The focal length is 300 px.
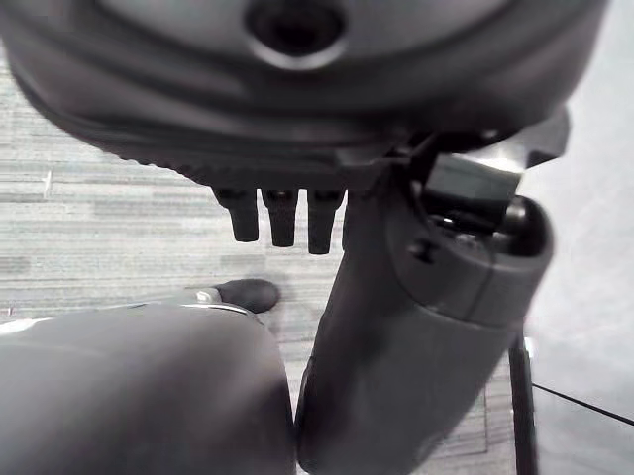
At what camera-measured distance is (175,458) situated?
0.074 m

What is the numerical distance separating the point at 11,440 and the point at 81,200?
0.698m

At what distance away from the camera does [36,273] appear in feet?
1.913

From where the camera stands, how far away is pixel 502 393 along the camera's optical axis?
2.168ft

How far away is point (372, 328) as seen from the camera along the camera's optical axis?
0.066m

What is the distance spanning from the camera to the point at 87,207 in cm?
60.9

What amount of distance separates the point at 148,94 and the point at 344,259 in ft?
0.190

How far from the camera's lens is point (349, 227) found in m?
0.079

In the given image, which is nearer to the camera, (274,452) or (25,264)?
(274,452)

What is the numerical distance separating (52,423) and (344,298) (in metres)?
0.082

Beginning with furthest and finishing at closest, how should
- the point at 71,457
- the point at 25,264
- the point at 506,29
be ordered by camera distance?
the point at 25,264
the point at 71,457
the point at 506,29

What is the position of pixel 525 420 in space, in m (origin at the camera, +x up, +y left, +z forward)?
(-0.382, -0.459, 0.657)

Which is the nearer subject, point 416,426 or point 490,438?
point 416,426

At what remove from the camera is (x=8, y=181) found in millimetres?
592

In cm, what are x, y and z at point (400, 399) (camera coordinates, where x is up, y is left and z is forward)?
(-3.7, -2.0, 7.3)

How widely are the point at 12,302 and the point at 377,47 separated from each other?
0.815 metres

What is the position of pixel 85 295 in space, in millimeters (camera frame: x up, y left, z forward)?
(-95, 463, 592)

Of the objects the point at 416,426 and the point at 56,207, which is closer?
the point at 416,426

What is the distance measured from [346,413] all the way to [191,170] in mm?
72

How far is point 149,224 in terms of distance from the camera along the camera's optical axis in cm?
62.4

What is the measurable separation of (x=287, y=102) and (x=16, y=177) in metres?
0.828

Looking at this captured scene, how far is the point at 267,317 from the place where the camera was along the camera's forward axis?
2.108 feet

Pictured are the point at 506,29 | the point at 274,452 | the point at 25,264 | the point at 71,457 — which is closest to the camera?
the point at 506,29
